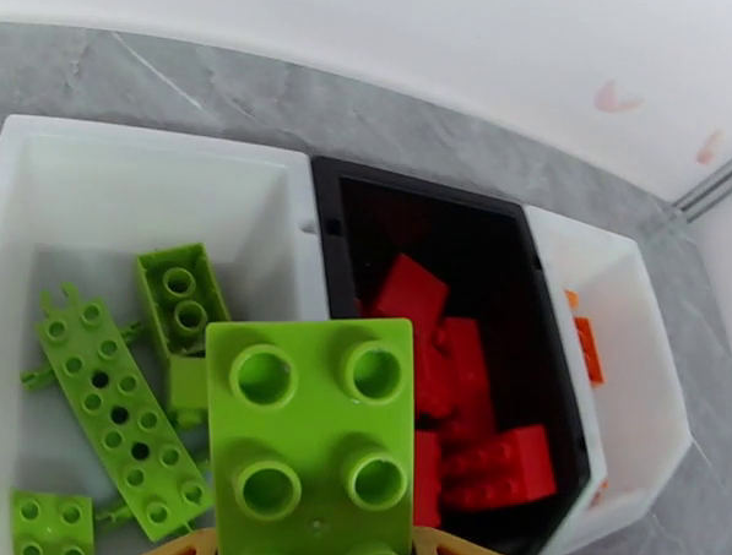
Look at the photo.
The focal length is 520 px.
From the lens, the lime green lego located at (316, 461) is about 0.07 m away.
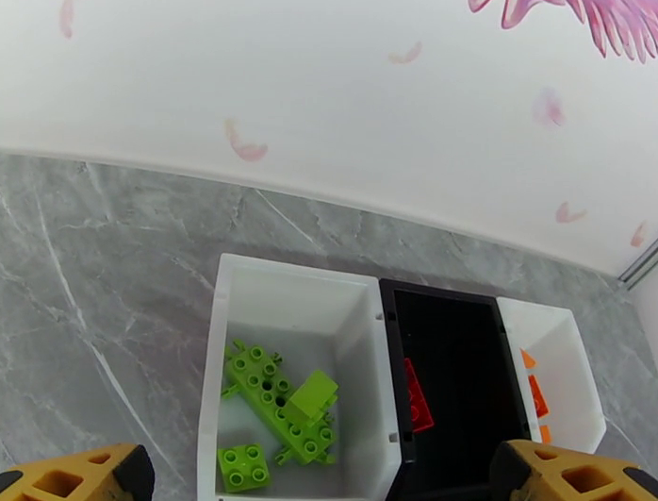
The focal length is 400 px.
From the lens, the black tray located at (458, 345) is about 0.36 m away.
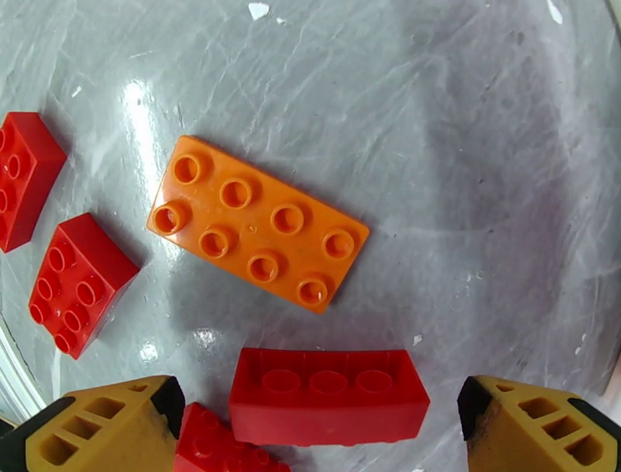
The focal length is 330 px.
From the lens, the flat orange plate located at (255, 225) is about 0.09 m away.
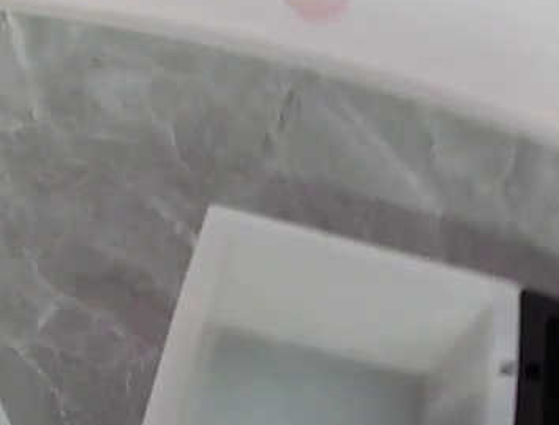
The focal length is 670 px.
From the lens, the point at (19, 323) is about 0.29 m away.
